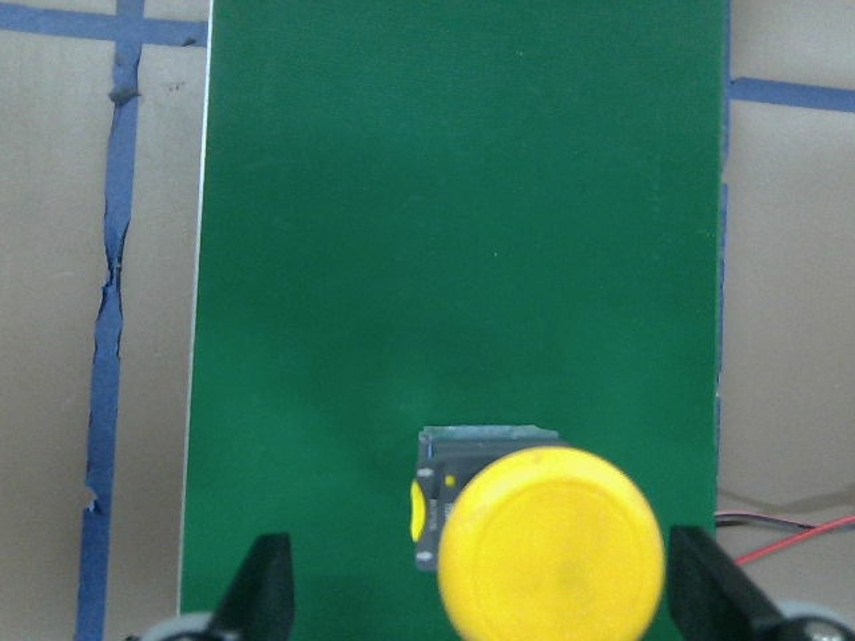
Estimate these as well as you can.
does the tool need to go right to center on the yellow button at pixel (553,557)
yes
